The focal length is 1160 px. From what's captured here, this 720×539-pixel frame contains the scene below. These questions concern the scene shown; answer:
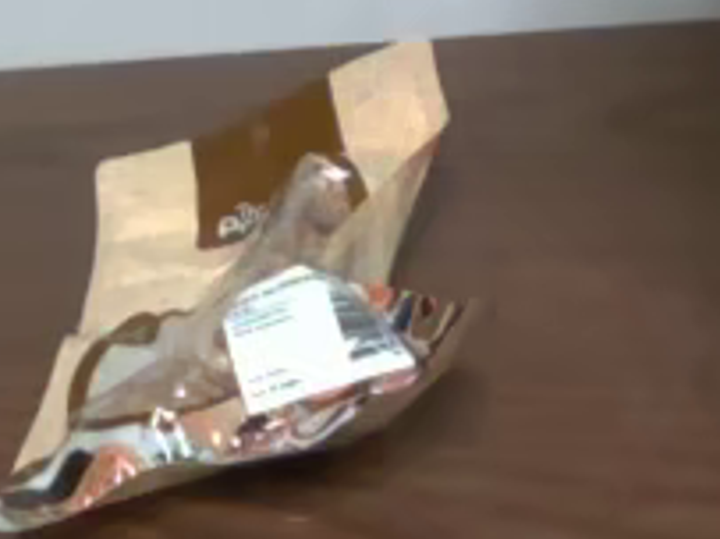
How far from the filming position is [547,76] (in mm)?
576

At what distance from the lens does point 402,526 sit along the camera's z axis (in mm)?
339

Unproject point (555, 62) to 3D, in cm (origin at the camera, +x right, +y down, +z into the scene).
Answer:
(9.3, -10.2, 58.6)

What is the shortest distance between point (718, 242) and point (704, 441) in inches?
4.24

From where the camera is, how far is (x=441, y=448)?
365 millimetres

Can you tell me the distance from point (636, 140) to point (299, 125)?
5.83 inches

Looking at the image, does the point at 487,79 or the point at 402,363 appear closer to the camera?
the point at 402,363

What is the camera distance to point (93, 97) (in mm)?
605

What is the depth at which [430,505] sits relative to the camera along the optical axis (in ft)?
1.13

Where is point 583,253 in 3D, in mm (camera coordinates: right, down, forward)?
(80, -6, 448)

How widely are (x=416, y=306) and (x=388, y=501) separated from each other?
0.06m

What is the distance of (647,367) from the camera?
0.39 metres

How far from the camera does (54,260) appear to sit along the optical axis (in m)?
0.47

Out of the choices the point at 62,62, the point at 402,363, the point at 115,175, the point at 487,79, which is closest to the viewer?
the point at 402,363

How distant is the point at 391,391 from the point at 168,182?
0.20 meters

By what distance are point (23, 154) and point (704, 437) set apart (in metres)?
0.35

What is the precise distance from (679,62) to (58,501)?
1.238 ft

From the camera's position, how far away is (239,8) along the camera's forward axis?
622 millimetres

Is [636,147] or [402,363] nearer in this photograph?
[402,363]

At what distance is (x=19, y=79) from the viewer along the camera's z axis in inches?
24.98

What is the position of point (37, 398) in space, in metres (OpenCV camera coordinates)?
(-0.114, 0.046, 0.395)

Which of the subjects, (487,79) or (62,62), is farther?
(62,62)

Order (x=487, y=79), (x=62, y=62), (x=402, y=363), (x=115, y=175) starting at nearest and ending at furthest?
(x=402, y=363)
(x=115, y=175)
(x=487, y=79)
(x=62, y=62)
